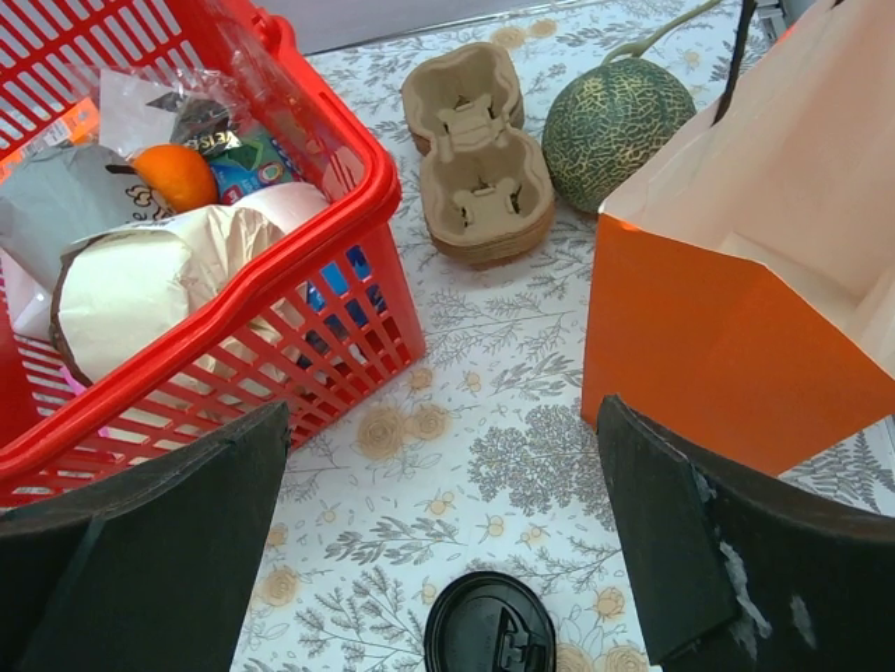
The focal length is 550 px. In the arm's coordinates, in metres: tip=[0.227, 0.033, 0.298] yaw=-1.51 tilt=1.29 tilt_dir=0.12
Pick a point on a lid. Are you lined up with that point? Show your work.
Lid: at (490, 623)
Spot straight below the gripper: (529, 519)
Gap right in the image ~ -0.028 m
Gap up in the image ~ -0.069 m
Image right, in the arm's axes = (cos(yaw), sin(yaw)) = (cos(-1.51), sin(-1.51)) = (0.061, -0.998)
Image up, in the arm's axes = (-sin(yaw), cos(yaw)) = (0.998, 0.061)
Move = gap right * image right + gap up * image up = -0.028 * (0.061, -0.998) + (-0.069) * (0.998, 0.061) = (-0.071, 0.024) m
Target = tip + move = (0.227, 0.033) + (-0.071, 0.024) = (0.156, 0.057) m
Distance to move = sqrt((-0.071)**2 + 0.024**2) = 0.075 m
Lined up (within 0.02 m)? 0.075 >= 0.02, so no
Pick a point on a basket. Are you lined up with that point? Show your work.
Basket: at (63, 441)
Spot straight below the gripper: (529, 519)
Gap right in the image ~ -0.183 m
Gap up in the image ~ 0.012 m
Image right, in the arm's axes = (cos(yaw), sin(yaw)) = (cos(-1.51), sin(-1.51)) = (0.061, -0.998)
Image up, in the arm's axes = (-sin(yaw), cos(yaw)) = (0.998, 0.061)
Move = gap right * image right + gap up * image up = -0.183 * (0.061, -0.998) + 0.012 * (0.998, 0.061) = (0.001, 0.183) m
Target = tip + move = (0.227, 0.033) + (0.001, 0.183) = (0.228, 0.216) m
Distance to move = sqrt(0.001**2 + 0.183**2) = 0.183 m
Lined up (within 0.02 m)? 0.183 >= 0.02, so no
